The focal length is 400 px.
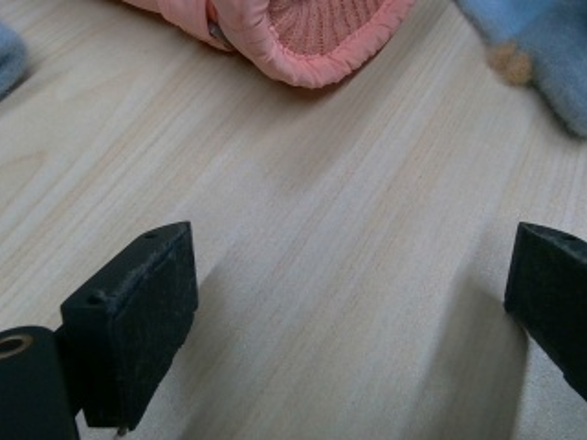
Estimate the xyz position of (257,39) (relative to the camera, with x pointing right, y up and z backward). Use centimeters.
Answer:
(-0.9, 4.8, -10.5)

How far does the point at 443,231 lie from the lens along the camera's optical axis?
111 millimetres

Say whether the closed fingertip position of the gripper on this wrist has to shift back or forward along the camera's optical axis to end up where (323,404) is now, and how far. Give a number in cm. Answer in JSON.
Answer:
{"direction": "back", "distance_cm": 2.1}

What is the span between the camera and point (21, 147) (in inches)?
5.19

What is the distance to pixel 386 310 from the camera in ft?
0.333

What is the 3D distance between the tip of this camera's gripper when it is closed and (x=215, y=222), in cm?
3.9

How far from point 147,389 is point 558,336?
0.252ft

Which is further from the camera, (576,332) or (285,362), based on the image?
(285,362)

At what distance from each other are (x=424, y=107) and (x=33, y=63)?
0.142 meters

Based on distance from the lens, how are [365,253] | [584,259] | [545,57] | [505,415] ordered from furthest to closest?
[545,57] > [365,253] > [505,415] > [584,259]

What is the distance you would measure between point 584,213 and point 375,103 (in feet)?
0.239

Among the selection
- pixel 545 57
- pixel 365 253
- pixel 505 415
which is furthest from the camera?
pixel 545 57

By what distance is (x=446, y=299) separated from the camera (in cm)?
10.2

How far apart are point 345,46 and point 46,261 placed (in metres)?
0.109

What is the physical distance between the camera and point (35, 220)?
0.390ft

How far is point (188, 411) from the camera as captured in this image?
93mm

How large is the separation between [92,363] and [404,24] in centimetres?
15.4

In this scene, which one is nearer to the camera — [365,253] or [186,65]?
[365,253]

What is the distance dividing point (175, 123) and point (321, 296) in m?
0.076

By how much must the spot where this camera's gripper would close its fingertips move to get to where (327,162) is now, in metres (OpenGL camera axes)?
(-0.006, 0.026, -0.011)

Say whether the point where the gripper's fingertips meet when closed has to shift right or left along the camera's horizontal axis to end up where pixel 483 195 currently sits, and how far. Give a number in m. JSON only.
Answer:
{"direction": "right", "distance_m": 0.040}

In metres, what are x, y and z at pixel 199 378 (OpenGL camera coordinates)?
(-0.022, -0.038, -0.096)

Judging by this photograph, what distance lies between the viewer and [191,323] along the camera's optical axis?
10.0 cm

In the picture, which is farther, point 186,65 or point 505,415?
point 186,65

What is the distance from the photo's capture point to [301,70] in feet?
0.384

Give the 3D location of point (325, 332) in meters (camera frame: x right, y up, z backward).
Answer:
(0.008, -0.028, -0.100)

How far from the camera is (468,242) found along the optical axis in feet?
0.358
